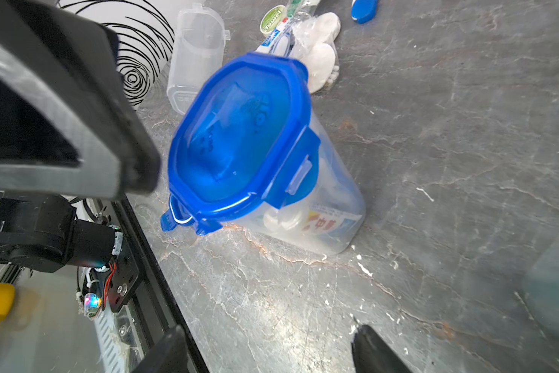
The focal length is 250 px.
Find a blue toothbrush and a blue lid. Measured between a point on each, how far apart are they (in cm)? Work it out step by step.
Blue toothbrush: at (361, 1), depth ≈ 29.2 cm
Blue lid: at (243, 151), depth ≈ 11.4 cm
Gap across the image ≈ 22.3 cm
Depth gap = 29.2 − 11.4 = 17.8 cm
Straight-line distance = √(gap across the image² + depth gap²) = √(22.3² + 17.8²) = 28.5 cm
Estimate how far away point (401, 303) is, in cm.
18.6
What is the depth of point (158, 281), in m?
0.342
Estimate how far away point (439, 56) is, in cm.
23.0
